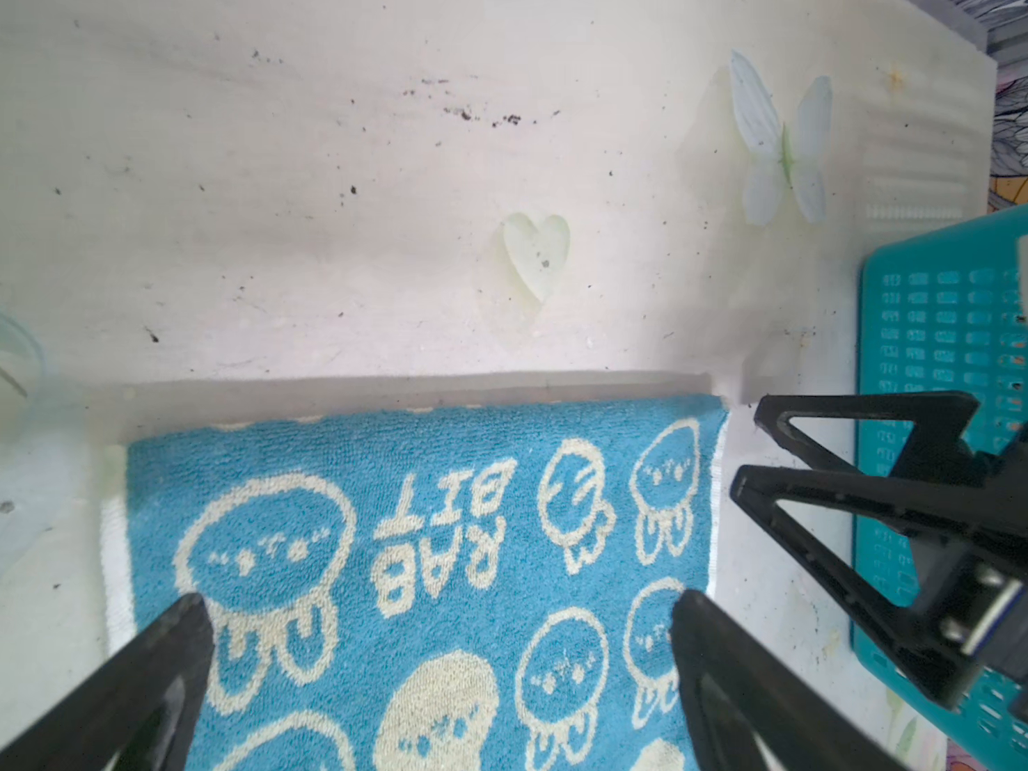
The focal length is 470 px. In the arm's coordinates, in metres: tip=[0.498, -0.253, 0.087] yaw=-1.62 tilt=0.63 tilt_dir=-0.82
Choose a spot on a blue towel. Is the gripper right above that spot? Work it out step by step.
Blue towel: pixel (440, 568)
Going straight down, the gripper lands at: (348, 519)
Offset right in the picture ≈ 0.033 m
Offset up in the picture ≈ -0.022 m
Picture right, in the arm's axes = (cos(yaw), sin(yaw)) = (cos(-1.62), sin(-1.62)) = (-0.049, -0.999)
Picture up, in the arm's axes = (-sin(yaw), cos(yaw)) = (0.999, -0.049)
Move = offset right × picture right + offset up × picture up = 0.033 × (-0.049, -0.999) + (-0.022) × (0.999, -0.049) = (-0.024, -0.032) m
Target = tip + move = (0.498, -0.253) + (-0.024, -0.032) = (0.474, -0.285) m
Distance to move = √((-0.024)² + (-0.032)²) = 0.040 m
Lined up (within 0.02 m)? 0.040 ≥ 0.02, so no
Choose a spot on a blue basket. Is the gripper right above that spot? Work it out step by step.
Blue basket: pixel (945, 337)
Going straight down, the gripper lands at: (348, 519)
Offset right in the picture ≈ 0.342 m
Offset up in the picture ≈ 0.056 m
Picture right, in the arm's axes = (cos(yaw), sin(yaw)) = (cos(-1.62), sin(-1.62)) = (-0.049, -0.999)
Picture up, in the arm's axes = (-sin(yaw), cos(yaw)) = (0.999, -0.049)
Move = offset right × picture right + offset up × picture up = 0.342 × (-0.049, -0.999) + 0.056 × (0.999, -0.049) = (0.039, -0.344) m
Target = tip + move = (0.498, -0.253) + (0.039, -0.344) = (0.537, -0.597) m
Distance to move = √(0.039² + (-0.344)²) = 0.346 m
Lined up (within 0.02 m)? 0.346 ≥ 0.02, so no
